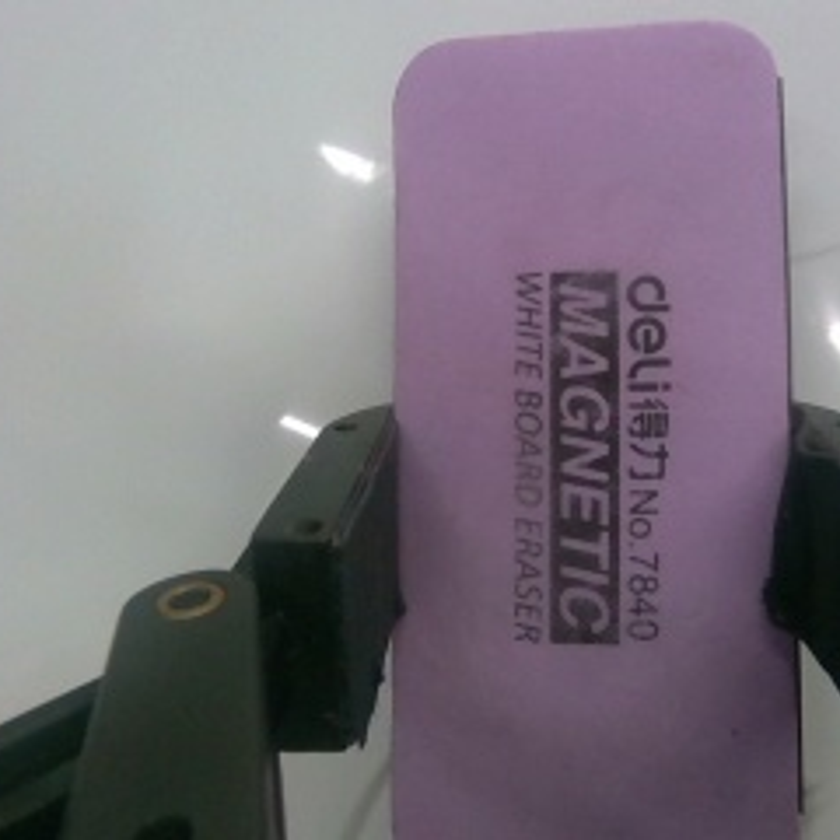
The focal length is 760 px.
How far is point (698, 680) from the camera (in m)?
0.09
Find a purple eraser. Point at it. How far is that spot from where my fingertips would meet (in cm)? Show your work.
Where the fingertips would meet: at (580, 463), depth ≈ 11.2 cm
Purple eraser: at (596, 656), depth ≈ 9.5 cm
Forward = object depth - fingertip depth = 9.5 - 11.2 = -1.7 cm
Right of the fingertips ≈ 0.1 cm
Down from the fingertips ≈ 2.3 cm
Straight-line distance = sqrt(forward^2 + right^2 + down^2) = sqrt((-1.7)^2 + 0.1^2 + 2.3^2) = 2.9 cm
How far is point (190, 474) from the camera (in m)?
0.17
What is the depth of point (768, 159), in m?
0.09
